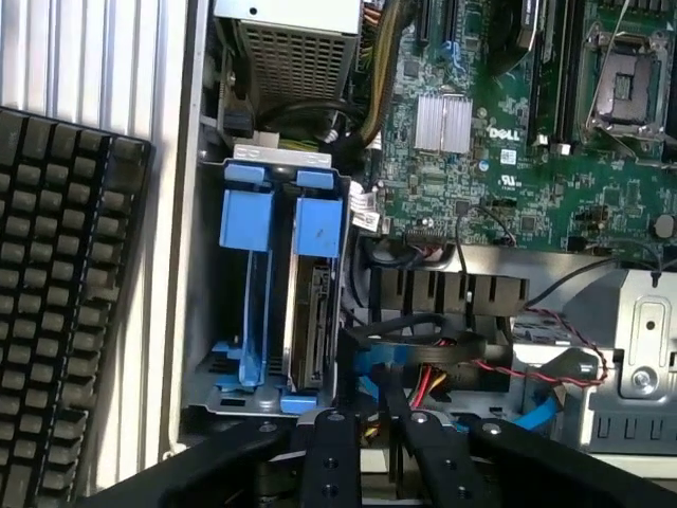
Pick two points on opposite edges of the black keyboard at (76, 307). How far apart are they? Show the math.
Actual size ≈ 27.2 cm
Edge pixels: (76, 126), (76, 479)
Apparent size = 479 - 126 = 353 px
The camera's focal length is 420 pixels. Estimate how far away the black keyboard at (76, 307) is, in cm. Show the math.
Depth = focal length * actual size / apparent size = 420 * 27.2 / 353 = 32.4 cm
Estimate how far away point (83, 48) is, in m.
0.332
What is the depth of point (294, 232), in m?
0.200
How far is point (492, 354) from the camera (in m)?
0.266
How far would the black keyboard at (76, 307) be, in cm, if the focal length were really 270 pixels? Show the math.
Depth = focal length * actual size / apparent size = 270 * 27.2 / 353 = 20.8 cm
